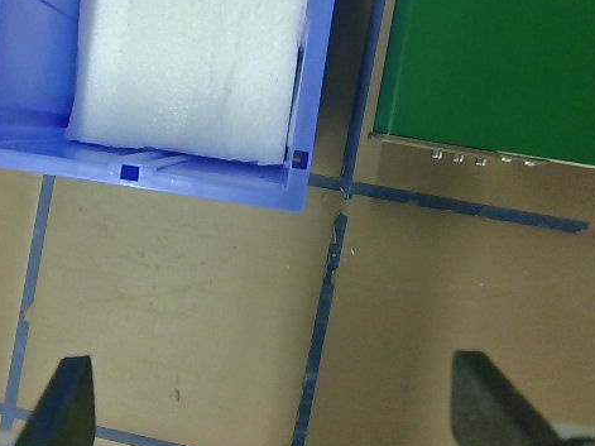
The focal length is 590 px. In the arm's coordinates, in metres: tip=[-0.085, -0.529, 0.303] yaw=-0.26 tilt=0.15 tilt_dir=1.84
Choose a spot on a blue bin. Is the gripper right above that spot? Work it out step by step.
Blue bin: at (23, 86)
Going straight down, the gripper lands at: (272, 236)
Error right in the picture ≈ -0.158 m
Error up in the picture ≈ 0.111 m
Picture right, in the arm's axes = (cos(yaw), sin(yaw)) = (cos(-0.26), sin(-0.26)) = (0.966, -0.257)
Picture up, in the arm's axes = (-sin(yaw), cos(yaw)) = (0.257, 0.966)
Move = error right × picture right + error up × picture up = -0.158 × (0.966, -0.257) + 0.111 × (0.257, 0.966) = (-0.124, 0.148) m
Goal = tip + move = (-0.085, -0.529) + (-0.124, 0.148) = (-0.209, -0.381) m
Distance to move = √((-0.124)² + 0.148²) = 0.193 m
Lined up (within 0.02 m)? 0.193 ≥ 0.02, so no
